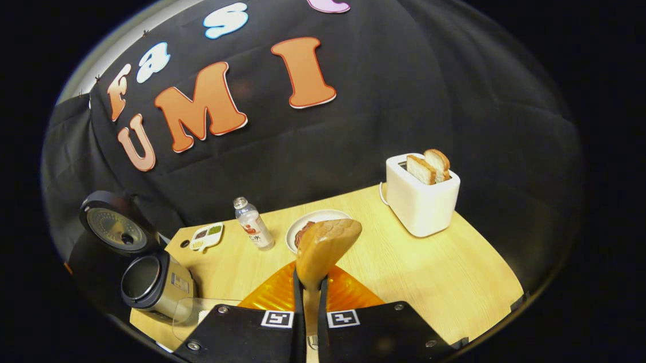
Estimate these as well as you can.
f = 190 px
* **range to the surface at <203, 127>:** 0.532 meters
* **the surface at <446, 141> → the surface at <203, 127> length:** 0.981 meters
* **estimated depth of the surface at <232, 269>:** 0.428 meters
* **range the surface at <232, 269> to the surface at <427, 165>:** 0.590 meters
